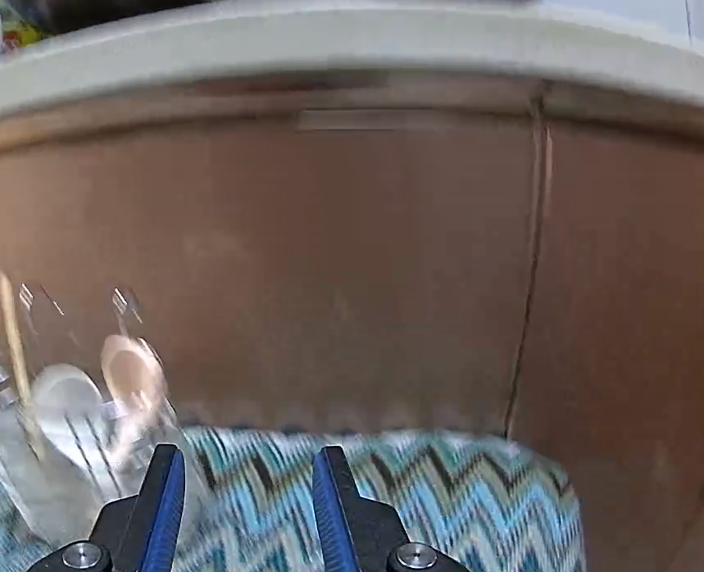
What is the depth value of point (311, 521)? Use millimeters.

Somewhere near 318 millimeters.

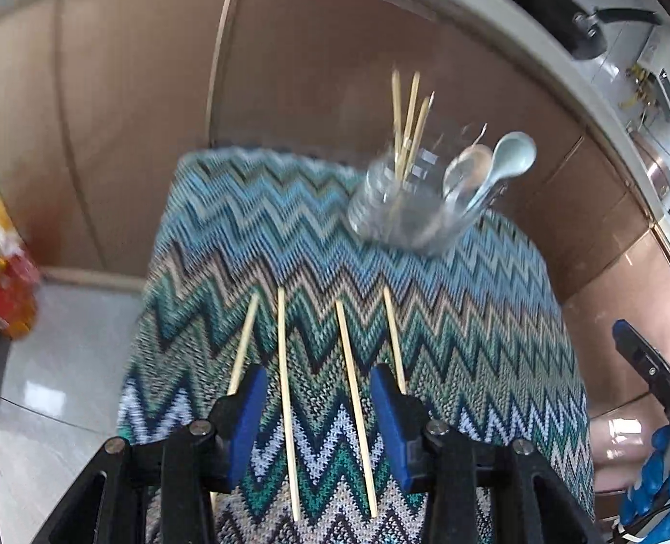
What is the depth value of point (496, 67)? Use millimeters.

Somewhere near 285 millimeters.

